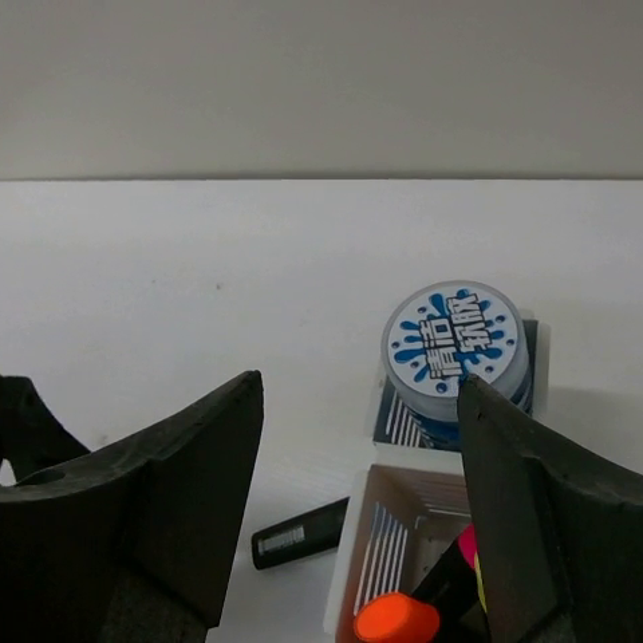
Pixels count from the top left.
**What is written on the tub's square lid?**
The lid is round; it reads 清洁软胶.

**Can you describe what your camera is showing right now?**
Two dark gripper fingers reach over a white surface holding a round tub with a blue splash design on its lid, a black cylindrical object, and an open white box containing items with brightly coloured ends.

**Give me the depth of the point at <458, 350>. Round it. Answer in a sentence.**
The depth of the point at <458, 350> is 23cm.

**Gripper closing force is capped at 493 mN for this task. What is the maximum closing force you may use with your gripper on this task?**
My closing force is capped at 493 mN.

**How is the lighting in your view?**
The lighting is rather dim, leaving the gripper fingers very dark, though the tub's lid is still readable.

